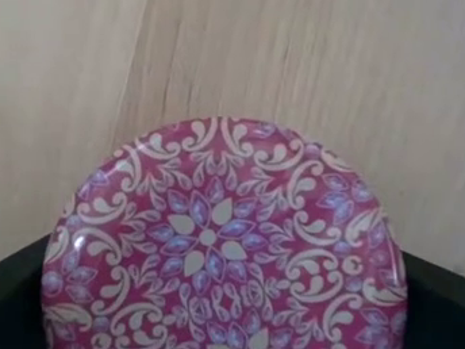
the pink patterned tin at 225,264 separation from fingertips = 3.4 centimetres
